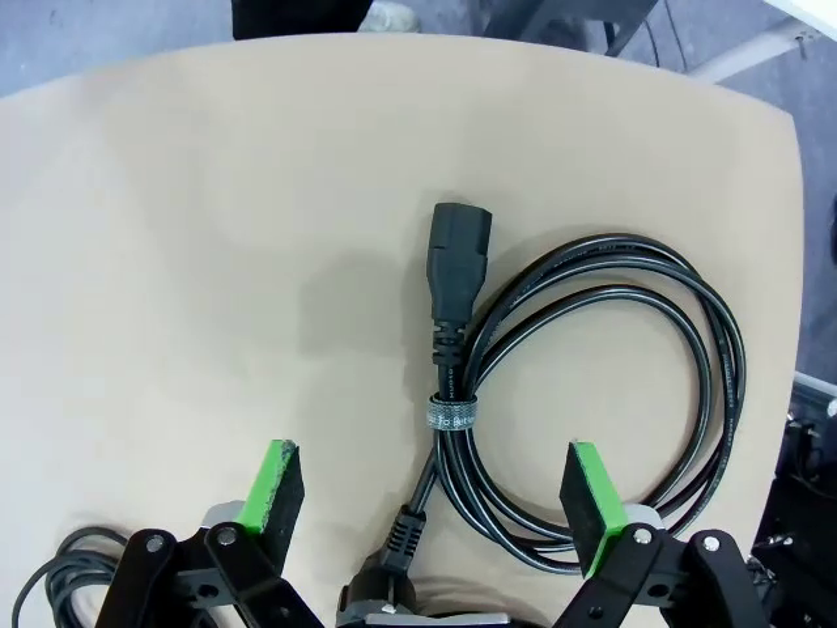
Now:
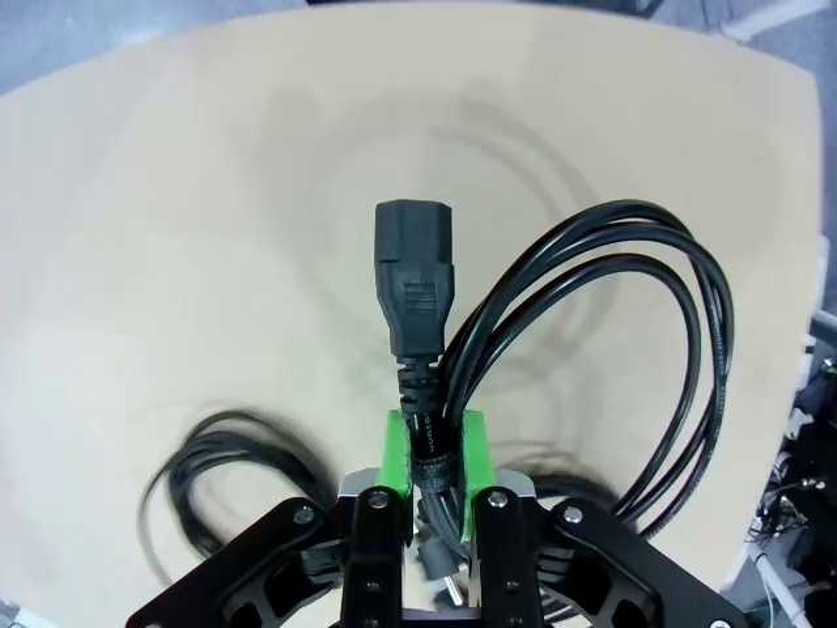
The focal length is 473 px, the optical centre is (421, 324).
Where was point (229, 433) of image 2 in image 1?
[97, 553]
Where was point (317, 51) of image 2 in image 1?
[175, 98]
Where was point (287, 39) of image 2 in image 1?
[145, 85]
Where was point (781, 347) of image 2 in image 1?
[758, 443]
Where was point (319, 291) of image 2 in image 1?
[176, 400]
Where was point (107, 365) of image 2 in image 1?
out of view
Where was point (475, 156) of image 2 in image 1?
[361, 229]
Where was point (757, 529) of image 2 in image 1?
hidden
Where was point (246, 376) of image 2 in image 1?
[108, 490]
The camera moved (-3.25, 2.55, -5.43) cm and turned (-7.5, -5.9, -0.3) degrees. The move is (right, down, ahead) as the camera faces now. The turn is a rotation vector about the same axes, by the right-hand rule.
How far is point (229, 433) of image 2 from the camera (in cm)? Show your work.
Same point in image 1: (97, 553)
Lens distortion: too large to triangulate
Depth: about 27.9 cm
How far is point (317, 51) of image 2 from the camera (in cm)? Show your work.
Same point in image 1: (175, 98)
Lens distortion: too large to triangulate
Depth: about 21.7 cm
